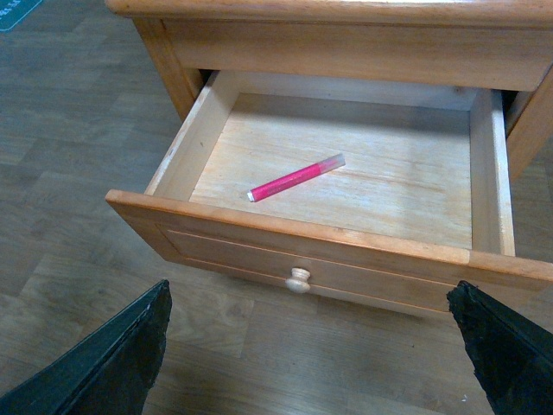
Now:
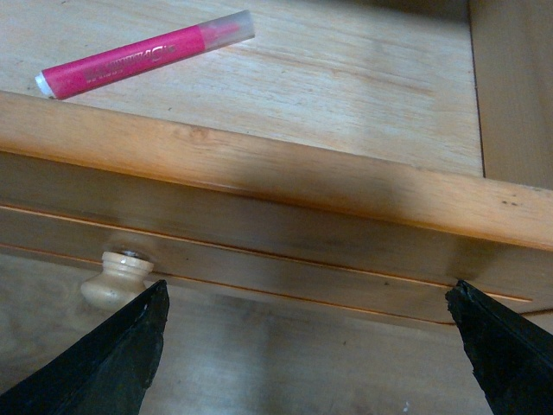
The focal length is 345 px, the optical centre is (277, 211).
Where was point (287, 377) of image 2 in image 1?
[369, 367]
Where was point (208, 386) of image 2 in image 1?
[314, 369]
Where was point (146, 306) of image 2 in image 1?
on the gripper
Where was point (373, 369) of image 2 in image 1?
[436, 367]
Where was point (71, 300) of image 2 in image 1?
[223, 305]
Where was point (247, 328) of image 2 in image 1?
[340, 330]
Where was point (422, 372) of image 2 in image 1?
hidden
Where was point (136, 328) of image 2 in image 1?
on the gripper
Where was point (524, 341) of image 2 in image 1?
on the gripper
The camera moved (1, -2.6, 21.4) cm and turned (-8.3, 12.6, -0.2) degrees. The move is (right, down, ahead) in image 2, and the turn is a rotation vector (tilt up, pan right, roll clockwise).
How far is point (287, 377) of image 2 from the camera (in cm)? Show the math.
Match in image 1: (369, 367)
Lens distortion: small
Without the rotation = (369, 367) rotated by (8.3, -12.6, 0.2) degrees = (288, 306)
Disparity in y = 306 - 377 = -71 px
Pixels from centre = 306 - 211 = 95 px
Depth = (focal length × move down - pixels from centre × move ahead) / disparity = (345 × (-2.6) - 95 × 21.4) / (-71) = (-897 - 2033) / (-71) = -2930 / (-71) = 41.3 cm
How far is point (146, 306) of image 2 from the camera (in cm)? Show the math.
Match in image 1: it moves with the camera, so can't triangulate
Depth by eye ≈ 8.3 cm
